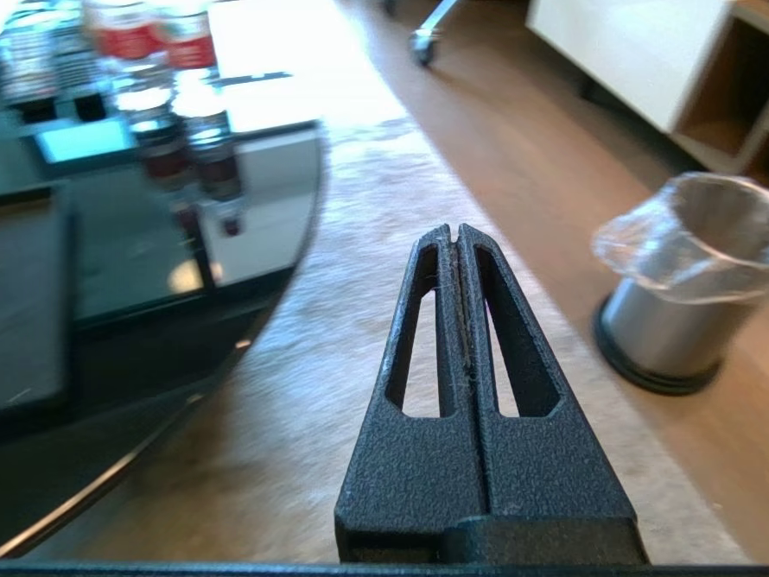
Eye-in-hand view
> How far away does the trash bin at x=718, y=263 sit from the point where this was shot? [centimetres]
73.5 centimetres
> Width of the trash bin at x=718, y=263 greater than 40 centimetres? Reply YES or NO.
NO
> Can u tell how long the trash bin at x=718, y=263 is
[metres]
0.362 metres
